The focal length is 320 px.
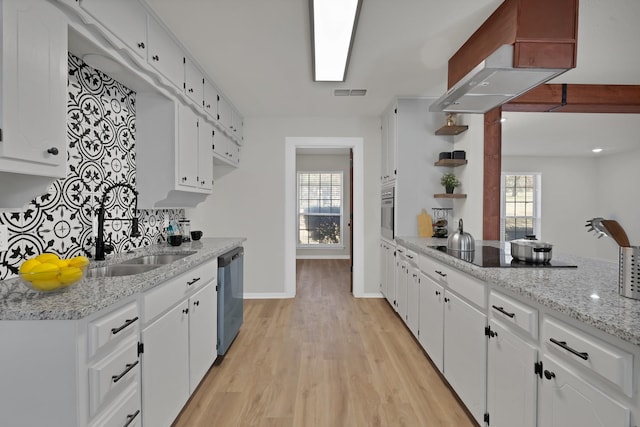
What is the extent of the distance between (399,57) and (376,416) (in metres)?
2.72

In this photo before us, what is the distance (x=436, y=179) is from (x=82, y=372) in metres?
3.66

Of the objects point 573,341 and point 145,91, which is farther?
point 145,91

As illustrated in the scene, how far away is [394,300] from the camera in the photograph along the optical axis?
3.72m

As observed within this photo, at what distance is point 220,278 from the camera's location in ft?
8.50

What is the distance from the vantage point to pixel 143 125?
249cm

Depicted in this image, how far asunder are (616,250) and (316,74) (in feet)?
12.9

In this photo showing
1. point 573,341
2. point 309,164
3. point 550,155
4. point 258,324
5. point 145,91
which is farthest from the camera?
point 309,164

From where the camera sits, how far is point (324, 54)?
2645 mm

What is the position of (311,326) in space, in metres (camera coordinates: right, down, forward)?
(-0.09, 1.22, 3.44)

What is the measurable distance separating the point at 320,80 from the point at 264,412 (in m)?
2.87

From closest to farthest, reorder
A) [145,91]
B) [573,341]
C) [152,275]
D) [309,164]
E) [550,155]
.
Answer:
1. [573,341]
2. [152,275]
3. [145,91]
4. [550,155]
5. [309,164]

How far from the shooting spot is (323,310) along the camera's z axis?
3969 millimetres

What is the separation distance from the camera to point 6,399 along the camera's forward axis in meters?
1.05

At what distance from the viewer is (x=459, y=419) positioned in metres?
1.93

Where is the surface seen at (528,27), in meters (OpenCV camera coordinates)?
(1.17, -1.04, 1.79)

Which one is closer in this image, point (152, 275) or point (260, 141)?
point (152, 275)

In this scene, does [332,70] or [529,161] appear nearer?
[332,70]

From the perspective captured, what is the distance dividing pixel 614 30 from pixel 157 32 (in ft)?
10.3

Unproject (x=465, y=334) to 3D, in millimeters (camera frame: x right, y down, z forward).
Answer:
(872, 725, 1912)

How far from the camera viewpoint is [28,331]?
3.47 ft

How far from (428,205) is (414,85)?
1.37 meters

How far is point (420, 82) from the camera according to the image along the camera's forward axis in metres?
3.30
